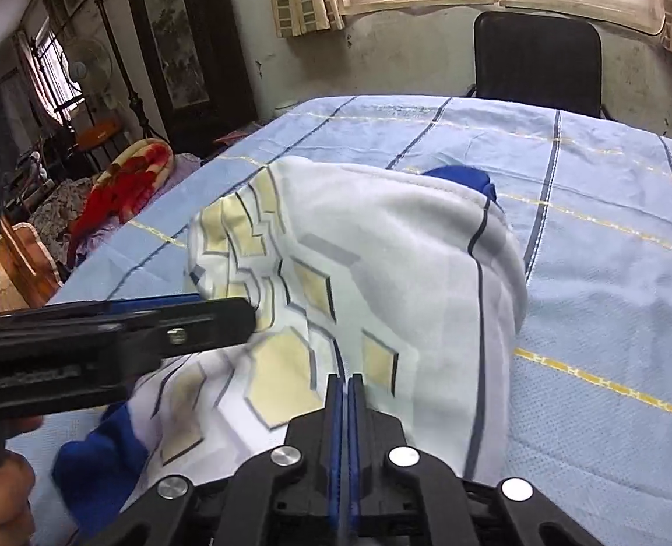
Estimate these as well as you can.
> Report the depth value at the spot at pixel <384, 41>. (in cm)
112.9 centimeters.
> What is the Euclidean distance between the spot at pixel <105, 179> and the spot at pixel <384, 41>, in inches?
46.9 inches.
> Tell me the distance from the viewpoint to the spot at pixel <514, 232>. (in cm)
25.1 centimeters.
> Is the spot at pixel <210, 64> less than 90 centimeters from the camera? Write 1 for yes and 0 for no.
0
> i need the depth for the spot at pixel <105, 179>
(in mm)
1202 millimeters.
